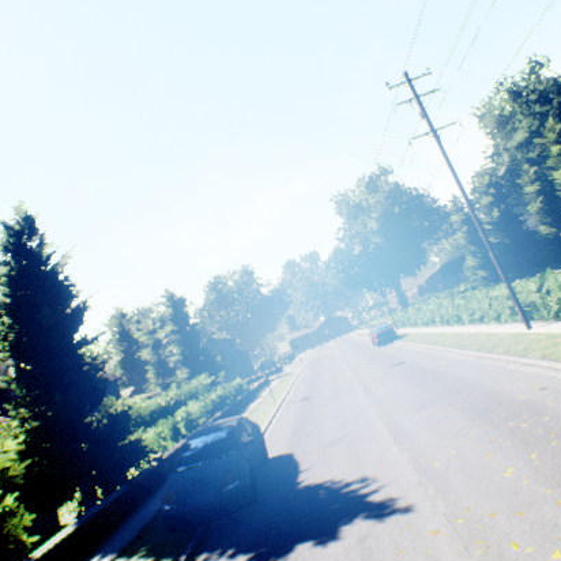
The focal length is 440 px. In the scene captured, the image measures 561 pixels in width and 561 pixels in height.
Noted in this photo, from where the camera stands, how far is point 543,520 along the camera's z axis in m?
5.09

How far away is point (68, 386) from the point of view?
15088mm

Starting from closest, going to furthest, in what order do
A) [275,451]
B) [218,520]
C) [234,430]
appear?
[218,520] → [234,430] → [275,451]

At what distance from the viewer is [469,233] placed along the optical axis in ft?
162

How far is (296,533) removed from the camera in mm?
7685

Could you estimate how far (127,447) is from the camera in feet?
50.5

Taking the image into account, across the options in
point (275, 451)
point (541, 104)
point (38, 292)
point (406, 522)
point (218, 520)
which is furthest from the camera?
point (541, 104)

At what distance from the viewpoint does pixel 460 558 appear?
5.10m

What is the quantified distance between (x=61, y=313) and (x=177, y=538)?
859cm

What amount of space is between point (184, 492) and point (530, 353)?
1011cm

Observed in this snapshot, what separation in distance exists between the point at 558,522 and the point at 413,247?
64.5 m

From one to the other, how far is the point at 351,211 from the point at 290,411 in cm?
5884

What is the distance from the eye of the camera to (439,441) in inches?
355

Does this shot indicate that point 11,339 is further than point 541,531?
Yes

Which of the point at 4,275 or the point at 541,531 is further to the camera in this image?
the point at 4,275

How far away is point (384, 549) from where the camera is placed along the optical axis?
5.99 meters

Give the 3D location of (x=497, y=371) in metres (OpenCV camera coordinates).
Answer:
(6.45, 2.62, 12.76)

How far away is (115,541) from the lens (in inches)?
450

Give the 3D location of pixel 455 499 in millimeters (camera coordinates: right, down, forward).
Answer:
(2556, 3120, 6464)

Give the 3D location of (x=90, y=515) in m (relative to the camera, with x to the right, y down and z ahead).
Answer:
(-4.75, 5.87, 11.99)

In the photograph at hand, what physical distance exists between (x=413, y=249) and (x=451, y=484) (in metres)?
62.5

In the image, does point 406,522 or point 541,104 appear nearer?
point 406,522

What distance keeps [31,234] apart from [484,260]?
46053 millimetres
